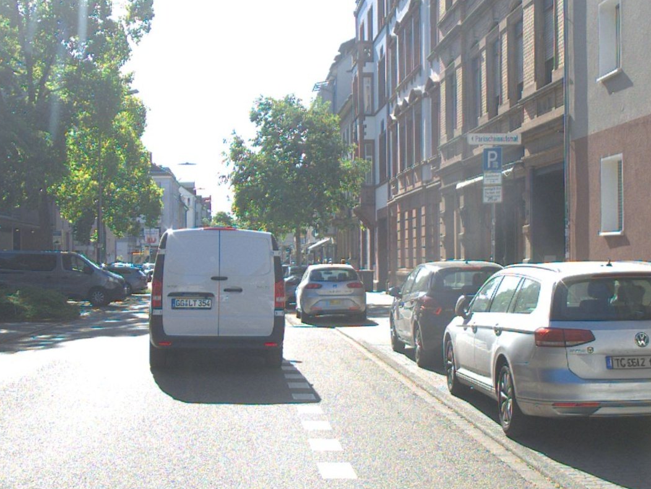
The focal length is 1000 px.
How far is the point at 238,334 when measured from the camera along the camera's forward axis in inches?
514

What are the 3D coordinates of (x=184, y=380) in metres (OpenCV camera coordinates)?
(-1.76, 1.61, 12.42)

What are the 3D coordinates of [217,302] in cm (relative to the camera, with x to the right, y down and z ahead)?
(-141, 72, 1308)

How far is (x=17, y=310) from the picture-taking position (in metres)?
26.8

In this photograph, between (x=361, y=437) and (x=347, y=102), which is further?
(x=347, y=102)

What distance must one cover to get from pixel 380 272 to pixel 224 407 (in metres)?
40.8

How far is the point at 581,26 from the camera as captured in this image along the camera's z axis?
20.3 meters

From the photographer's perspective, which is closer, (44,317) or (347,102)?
(44,317)

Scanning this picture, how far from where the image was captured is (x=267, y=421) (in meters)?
9.37

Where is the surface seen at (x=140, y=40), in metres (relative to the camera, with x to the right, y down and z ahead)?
(-8.00, -8.43, 43.26)

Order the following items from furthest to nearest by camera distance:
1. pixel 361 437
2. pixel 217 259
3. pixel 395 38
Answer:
pixel 395 38, pixel 217 259, pixel 361 437

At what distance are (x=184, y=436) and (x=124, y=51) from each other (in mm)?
36325

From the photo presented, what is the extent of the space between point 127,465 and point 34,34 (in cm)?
3553

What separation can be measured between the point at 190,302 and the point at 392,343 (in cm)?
605

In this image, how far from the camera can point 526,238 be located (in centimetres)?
2411

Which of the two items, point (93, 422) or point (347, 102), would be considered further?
point (347, 102)

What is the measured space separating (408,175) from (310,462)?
33.8 meters

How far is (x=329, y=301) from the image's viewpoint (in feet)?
83.7

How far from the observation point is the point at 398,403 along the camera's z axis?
1076 cm

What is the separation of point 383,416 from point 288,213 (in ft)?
95.3

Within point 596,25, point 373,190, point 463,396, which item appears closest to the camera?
point 463,396

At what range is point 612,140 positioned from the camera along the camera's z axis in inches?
736

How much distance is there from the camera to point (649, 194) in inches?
673
